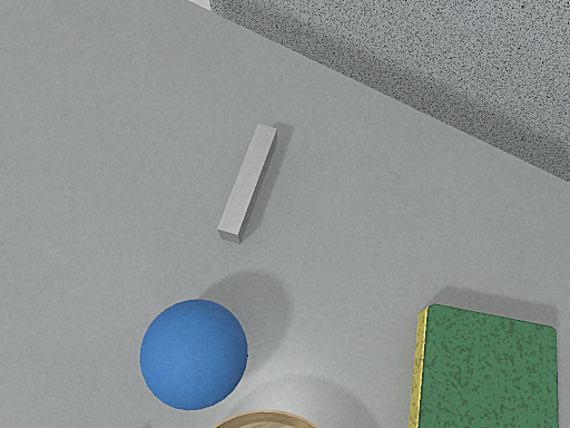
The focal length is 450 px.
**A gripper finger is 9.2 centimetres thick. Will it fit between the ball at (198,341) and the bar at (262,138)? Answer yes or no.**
no

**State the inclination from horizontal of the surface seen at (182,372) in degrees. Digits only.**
23

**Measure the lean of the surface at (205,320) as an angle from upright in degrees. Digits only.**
54

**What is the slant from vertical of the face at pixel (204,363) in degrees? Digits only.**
66

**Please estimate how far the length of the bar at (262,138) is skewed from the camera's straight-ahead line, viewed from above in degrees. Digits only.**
16

